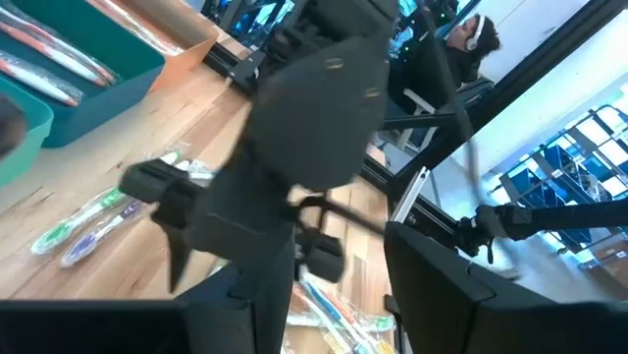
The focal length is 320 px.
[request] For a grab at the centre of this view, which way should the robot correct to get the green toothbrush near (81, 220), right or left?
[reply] left
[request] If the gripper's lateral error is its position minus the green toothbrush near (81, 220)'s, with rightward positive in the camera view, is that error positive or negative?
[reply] positive
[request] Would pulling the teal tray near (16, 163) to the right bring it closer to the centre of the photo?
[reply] yes
